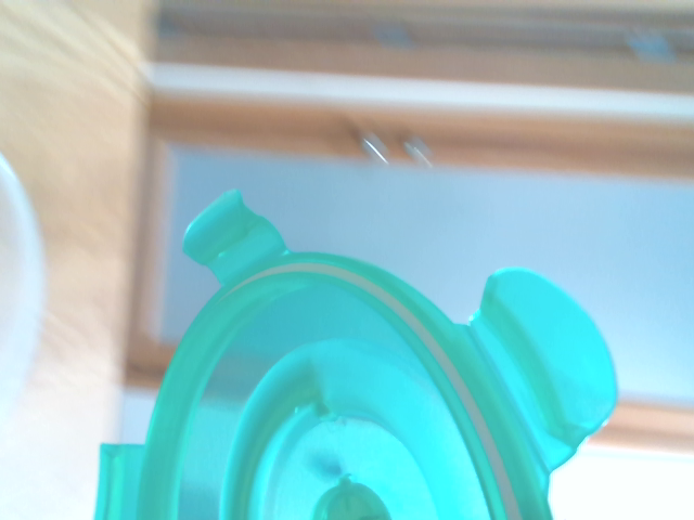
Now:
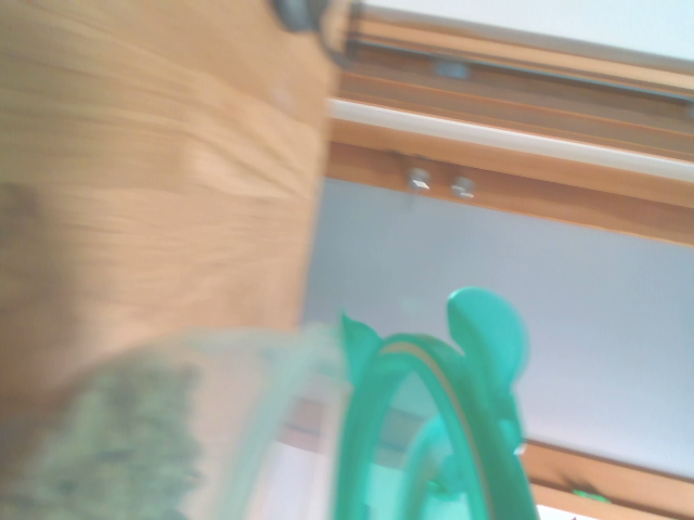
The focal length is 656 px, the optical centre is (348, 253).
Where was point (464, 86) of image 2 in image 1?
[386, 39]
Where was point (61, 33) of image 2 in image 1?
out of view
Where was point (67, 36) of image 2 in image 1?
out of view
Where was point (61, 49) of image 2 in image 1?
out of view
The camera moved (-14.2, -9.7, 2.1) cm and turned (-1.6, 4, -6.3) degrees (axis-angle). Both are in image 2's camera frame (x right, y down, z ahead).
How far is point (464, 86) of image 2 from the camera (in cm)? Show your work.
In image 1: (386, 39)
Lens distortion: small
With the camera's turn undone = (386, 39) rotated by (1.6, -4, 6.3) degrees = (365, 22)
Parallax in x = 365 - 464 = -99 px
Pixels from centre = 365 - 348 = 17 px
Depth = (focal length * move right - pixels from centre * move ahead) / parallax = (656 * (-14.2) - 17 * 2.1) / (-99) = (-9315.2 - 35.7) / (-99) = -9350.9 / (-99) = 94.5 cm
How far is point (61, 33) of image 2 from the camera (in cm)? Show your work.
In image 1: out of view, so can't triangulate
Estimated depth ≈ 21.3 cm
